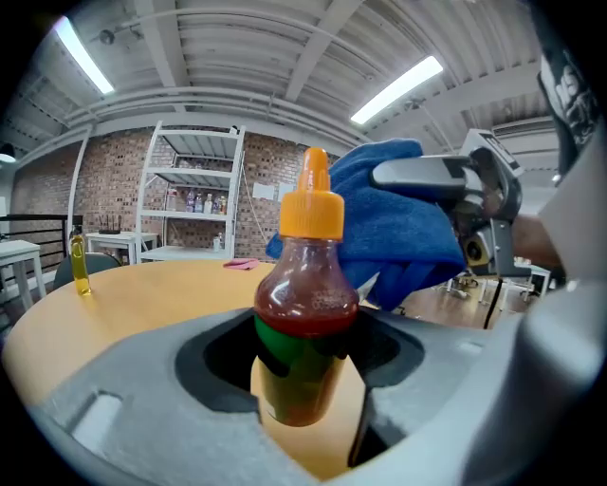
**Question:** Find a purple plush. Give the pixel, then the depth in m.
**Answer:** Purple plush not found

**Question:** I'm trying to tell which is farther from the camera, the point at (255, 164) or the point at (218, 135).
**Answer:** The point at (255, 164)

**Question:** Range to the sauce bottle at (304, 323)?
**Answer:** 0.08 m

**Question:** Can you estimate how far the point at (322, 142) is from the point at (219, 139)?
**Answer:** 1.73 m

